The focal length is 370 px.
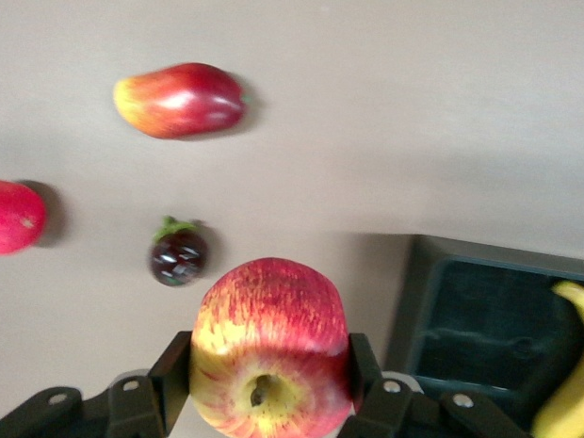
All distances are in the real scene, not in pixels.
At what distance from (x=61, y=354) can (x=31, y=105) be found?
0.294m

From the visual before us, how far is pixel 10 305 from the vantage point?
1.430 feet

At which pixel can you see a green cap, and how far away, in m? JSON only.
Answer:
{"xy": [174, 228], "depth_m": 0.372}

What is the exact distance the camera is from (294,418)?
0.450ft

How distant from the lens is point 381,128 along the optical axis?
364 millimetres

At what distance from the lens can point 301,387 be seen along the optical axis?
0.133 m

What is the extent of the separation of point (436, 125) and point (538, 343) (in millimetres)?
272

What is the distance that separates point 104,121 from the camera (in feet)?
1.246

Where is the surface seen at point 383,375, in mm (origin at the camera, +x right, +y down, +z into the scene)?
(31, 53, 123)

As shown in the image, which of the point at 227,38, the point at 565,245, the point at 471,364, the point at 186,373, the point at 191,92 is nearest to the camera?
the point at 186,373

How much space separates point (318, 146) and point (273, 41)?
0.109 m

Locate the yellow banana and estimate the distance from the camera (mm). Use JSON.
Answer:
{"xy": [569, 393], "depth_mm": 394}

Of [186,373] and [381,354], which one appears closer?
[186,373]

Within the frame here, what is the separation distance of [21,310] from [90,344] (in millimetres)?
92

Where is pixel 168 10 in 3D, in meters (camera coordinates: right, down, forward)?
(-0.120, -0.201, 0.352)

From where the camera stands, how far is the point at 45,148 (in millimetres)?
390

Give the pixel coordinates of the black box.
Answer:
(415, 294)

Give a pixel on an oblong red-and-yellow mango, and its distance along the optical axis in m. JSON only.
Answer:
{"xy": [178, 99], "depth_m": 0.314}

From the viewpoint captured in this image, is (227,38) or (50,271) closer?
(227,38)

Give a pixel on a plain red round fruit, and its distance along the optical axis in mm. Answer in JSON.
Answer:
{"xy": [13, 216], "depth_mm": 352}

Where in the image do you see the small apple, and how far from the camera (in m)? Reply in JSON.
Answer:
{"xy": [269, 350], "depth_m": 0.131}

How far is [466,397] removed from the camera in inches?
4.04

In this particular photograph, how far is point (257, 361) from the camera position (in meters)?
0.131
